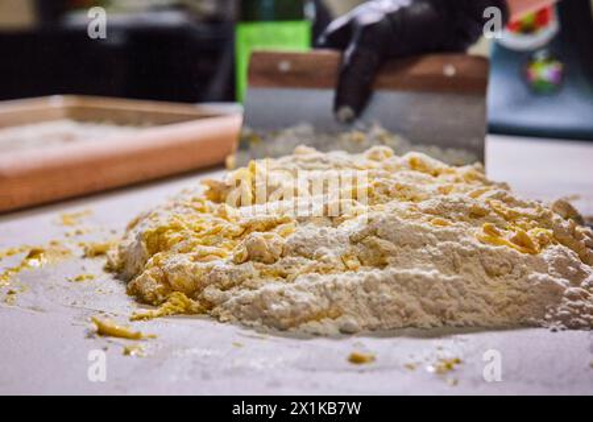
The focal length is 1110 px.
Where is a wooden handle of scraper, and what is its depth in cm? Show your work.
Location: (386, 79)
Opposite edges: (249, 69), (486, 74)
Size in the image = √((486 - 249)² + (74 - 69)²) = 237 px
True size ≈ 15.0 cm
Distance from the camera = focal length · true size / size in the image = 1110 · 15.0 / 237 = 70.3 cm
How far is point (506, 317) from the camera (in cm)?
47.6
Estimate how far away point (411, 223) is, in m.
0.50
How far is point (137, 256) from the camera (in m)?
0.54
